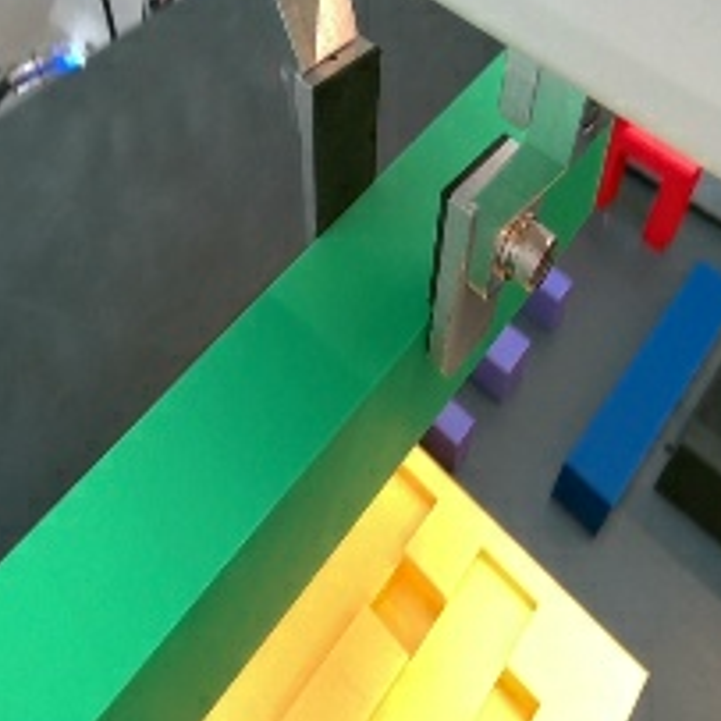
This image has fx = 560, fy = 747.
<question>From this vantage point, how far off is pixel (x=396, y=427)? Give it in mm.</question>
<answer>Approximately 165 mm.</answer>
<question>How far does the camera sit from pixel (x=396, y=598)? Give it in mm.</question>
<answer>336 mm or so.</answer>
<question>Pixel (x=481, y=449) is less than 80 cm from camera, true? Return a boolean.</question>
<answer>True</answer>
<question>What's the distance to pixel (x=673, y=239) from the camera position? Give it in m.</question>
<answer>0.516 m.</answer>
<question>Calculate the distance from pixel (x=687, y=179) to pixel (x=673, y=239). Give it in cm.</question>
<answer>It comes to 6.3 cm.</answer>
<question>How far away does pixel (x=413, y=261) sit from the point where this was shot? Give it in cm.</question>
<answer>Roughly 16.2 cm from the viewpoint.</answer>
